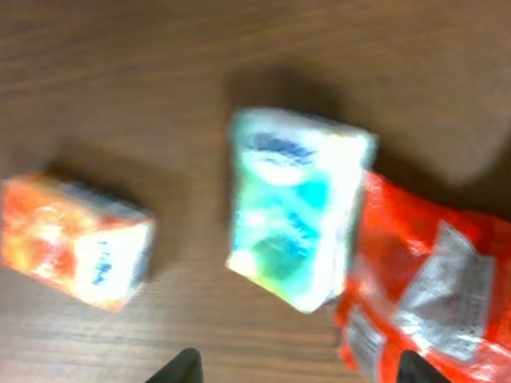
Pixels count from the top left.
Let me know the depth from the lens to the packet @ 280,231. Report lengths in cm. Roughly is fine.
Close to 17 cm.
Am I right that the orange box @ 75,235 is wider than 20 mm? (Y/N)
Y.
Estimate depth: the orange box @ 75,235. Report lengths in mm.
Around 205 mm.
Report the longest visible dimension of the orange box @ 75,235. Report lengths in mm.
Approximately 81 mm.
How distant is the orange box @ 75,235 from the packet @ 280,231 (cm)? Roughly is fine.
About 11 cm.
